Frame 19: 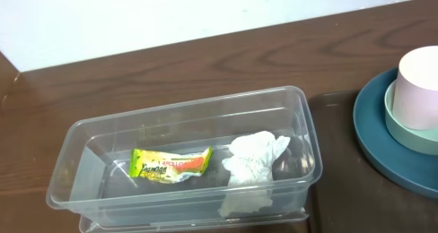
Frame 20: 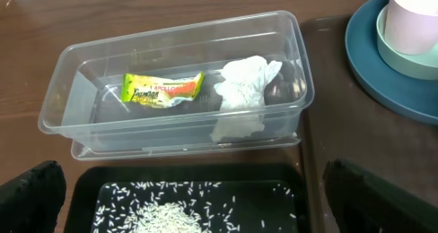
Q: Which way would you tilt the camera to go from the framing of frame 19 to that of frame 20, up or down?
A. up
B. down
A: B
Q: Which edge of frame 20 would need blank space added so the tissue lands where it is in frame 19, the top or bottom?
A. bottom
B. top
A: B
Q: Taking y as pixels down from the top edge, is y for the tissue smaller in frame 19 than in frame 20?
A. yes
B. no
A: B
